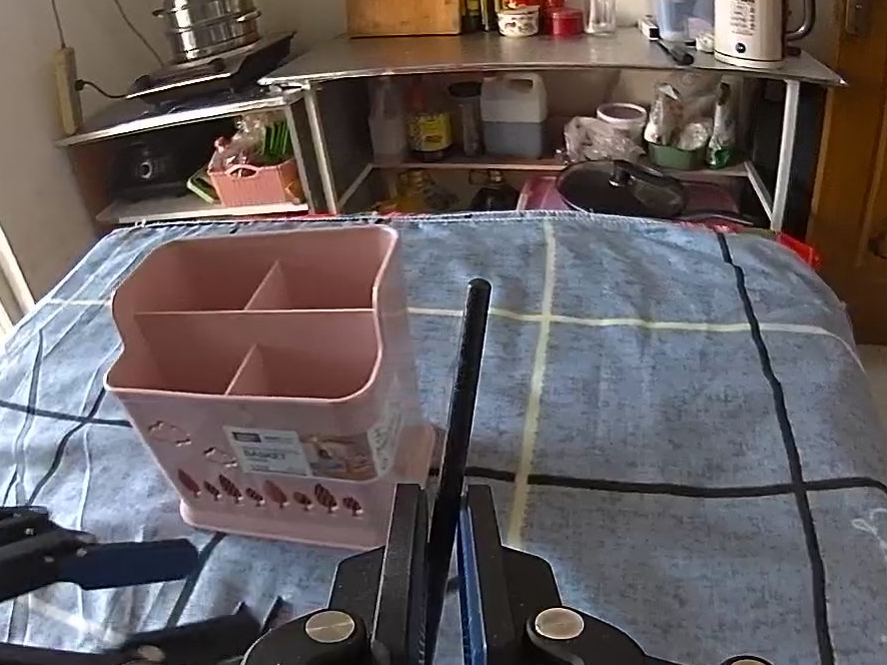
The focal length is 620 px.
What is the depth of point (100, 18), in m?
1.37
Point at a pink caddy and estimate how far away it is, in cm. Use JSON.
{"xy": [264, 370], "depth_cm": 31.0}
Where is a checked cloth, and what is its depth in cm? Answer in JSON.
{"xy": [690, 400], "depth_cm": 36.5}
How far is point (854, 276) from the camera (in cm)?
127.4
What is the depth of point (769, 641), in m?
0.24
